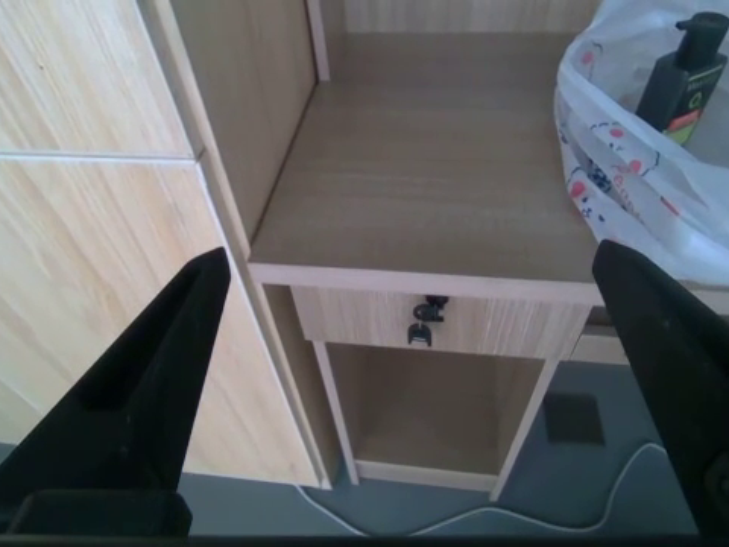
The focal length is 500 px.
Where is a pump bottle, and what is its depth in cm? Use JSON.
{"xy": [679, 84], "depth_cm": 43.2}
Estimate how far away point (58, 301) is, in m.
0.527
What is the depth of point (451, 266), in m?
0.430
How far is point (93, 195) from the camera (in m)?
0.396
